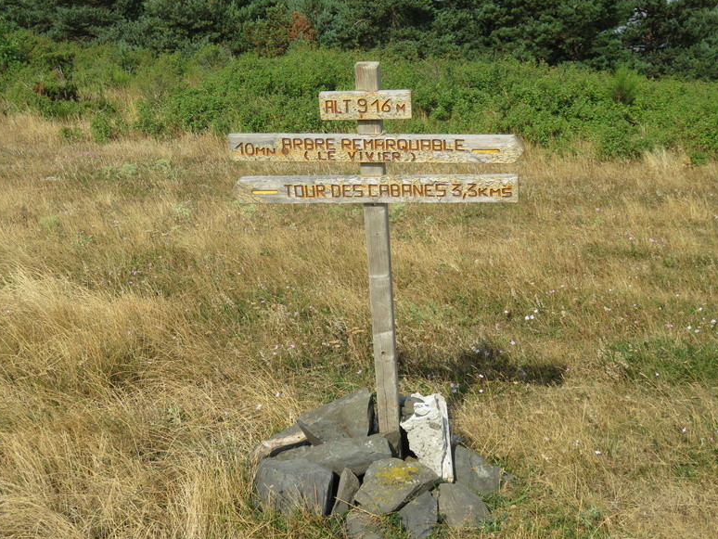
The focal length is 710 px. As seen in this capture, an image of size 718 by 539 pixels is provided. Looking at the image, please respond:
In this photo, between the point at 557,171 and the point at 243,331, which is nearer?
the point at 243,331

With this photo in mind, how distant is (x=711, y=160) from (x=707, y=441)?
8287 mm

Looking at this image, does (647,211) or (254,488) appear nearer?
(254,488)

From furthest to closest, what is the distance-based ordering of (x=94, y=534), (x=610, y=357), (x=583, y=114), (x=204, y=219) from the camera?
(x=583, y=114) → (x=204, y=219) → (x=610, y=357) → (x=94, y=534)

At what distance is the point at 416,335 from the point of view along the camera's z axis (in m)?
5.35

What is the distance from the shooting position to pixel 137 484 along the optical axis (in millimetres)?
3558

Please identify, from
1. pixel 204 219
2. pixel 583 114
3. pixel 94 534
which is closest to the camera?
pixel 94 534

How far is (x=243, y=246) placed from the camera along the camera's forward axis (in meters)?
7.15

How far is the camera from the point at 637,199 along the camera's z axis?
353 inches

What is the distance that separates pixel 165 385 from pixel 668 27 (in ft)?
91.5

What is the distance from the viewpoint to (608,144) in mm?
11434

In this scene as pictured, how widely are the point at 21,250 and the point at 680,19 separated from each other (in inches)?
1070

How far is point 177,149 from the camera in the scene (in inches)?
508

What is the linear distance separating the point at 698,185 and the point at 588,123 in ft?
9.92

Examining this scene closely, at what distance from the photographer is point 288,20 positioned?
28.1m

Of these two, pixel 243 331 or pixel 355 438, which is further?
pixel 243 331

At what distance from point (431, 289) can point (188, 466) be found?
305 cm

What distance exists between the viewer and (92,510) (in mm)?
3427

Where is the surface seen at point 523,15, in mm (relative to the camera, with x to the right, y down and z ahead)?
(5803, -8958, 24877)

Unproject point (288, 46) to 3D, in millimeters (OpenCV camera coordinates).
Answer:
(-2687, -8541, 27080)

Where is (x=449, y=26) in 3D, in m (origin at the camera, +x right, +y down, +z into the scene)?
(3.52, -9.45, 27.44)

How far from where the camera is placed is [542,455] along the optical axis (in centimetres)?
377

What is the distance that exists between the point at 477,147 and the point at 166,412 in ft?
8.01
